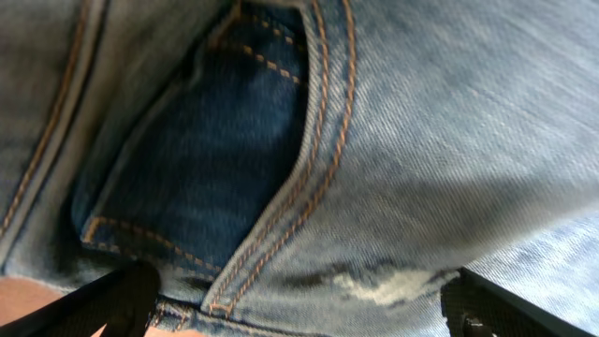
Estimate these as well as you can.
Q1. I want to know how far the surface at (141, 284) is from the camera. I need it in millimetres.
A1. 88

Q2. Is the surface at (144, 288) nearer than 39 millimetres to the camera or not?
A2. no

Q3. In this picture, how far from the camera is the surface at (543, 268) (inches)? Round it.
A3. 4

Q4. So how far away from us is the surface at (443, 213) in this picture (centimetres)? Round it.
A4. 9

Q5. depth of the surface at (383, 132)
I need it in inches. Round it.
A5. 3

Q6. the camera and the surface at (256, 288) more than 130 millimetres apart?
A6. no

